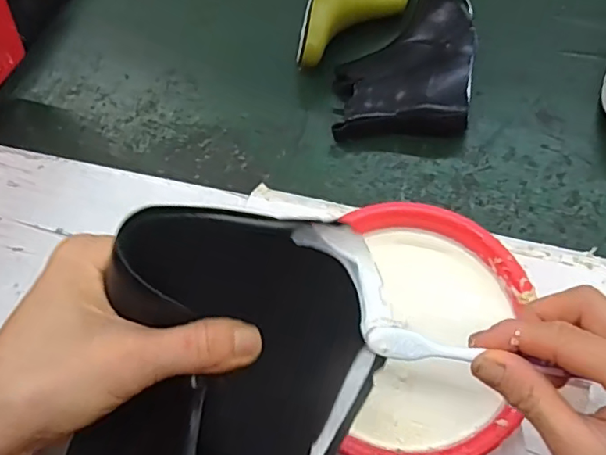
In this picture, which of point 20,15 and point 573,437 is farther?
point 20,15

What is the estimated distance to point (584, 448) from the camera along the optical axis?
0.249 meters

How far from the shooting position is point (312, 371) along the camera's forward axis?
1.003 ft

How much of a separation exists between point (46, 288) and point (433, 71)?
46.9 cm

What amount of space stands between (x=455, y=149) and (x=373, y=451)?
35.0 centimetres

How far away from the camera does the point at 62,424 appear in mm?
231

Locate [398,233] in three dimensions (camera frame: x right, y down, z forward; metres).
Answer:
(0.078, 0.004, 0.431)

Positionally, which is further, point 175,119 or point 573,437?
point 175,119

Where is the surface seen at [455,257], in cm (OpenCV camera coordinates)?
(12.3, 2.3, 42.5)

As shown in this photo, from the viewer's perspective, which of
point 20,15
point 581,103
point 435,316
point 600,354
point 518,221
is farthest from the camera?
point 20,15

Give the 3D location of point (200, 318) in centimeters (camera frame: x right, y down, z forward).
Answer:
(-4.7, 4.2, 26.0)

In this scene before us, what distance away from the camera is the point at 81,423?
0.768ft

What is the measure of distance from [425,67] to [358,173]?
143 mm

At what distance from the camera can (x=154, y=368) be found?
23.9 cm

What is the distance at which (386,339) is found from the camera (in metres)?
0.265

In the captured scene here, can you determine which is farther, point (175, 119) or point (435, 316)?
point (175, 119)

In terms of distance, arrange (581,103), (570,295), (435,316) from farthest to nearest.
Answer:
1. (581,103)
2. (435,316)
3. (570,295)

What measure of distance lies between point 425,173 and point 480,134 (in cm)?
8.3

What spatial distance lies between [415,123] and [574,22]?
271mm

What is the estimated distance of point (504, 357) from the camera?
0.269 m

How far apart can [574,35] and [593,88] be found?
3.38 inches

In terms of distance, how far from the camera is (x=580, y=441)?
0.250 m

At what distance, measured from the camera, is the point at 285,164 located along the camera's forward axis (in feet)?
1.966
